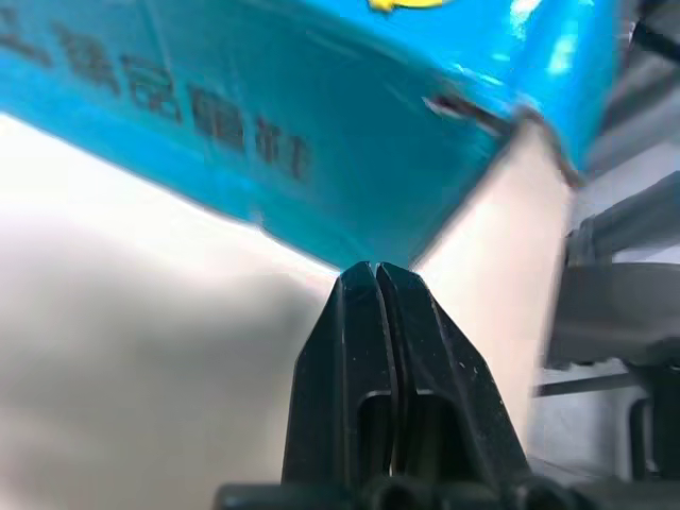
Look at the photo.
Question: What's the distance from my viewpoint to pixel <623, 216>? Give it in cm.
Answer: Approximately 85.9 centimetres.

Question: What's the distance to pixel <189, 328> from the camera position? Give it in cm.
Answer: It's about 12.2 centimetres away.

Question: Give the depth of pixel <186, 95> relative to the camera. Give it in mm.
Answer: Approximately 98 millimetres.

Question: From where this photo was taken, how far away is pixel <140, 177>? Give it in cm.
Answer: 14.3 centimetres.

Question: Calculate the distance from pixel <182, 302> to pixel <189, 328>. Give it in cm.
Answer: About 0.9 centimetres, straight-line.

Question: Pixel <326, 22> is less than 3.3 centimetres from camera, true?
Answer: no

